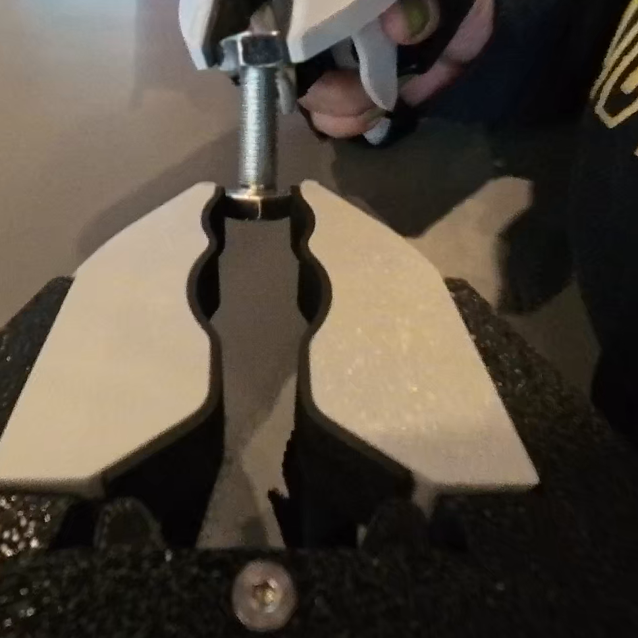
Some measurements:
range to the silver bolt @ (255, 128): 0.113 metres
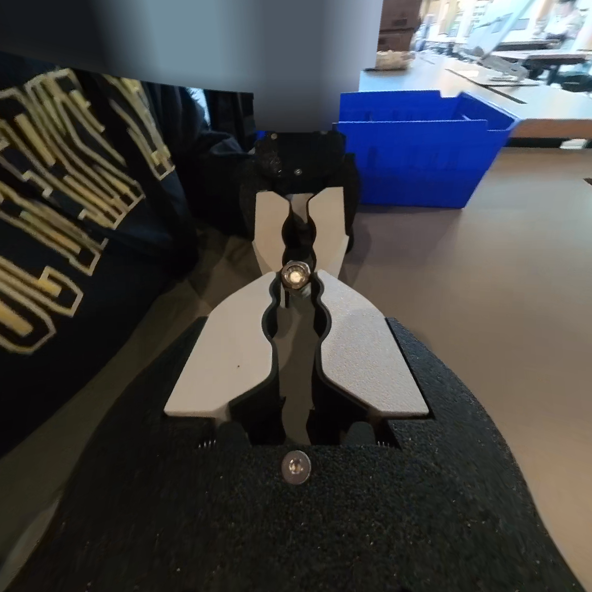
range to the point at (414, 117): 0.418 metres
